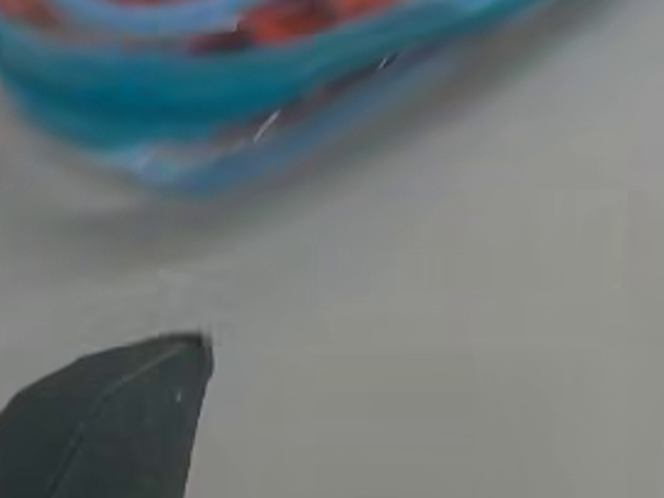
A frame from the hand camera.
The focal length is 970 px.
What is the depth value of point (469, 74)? I'd say 0.219 meters.
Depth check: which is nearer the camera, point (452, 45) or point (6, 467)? Closer: point (6, 467)
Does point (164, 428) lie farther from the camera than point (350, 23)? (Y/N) N
